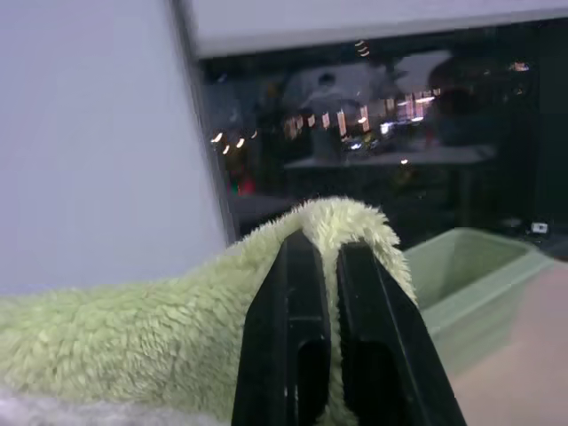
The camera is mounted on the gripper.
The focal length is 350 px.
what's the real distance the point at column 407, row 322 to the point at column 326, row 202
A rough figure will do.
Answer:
4 cm
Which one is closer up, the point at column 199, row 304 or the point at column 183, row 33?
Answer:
the point at column 199, row 304
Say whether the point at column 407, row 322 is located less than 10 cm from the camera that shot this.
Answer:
yes
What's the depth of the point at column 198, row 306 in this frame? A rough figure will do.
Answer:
9 cm
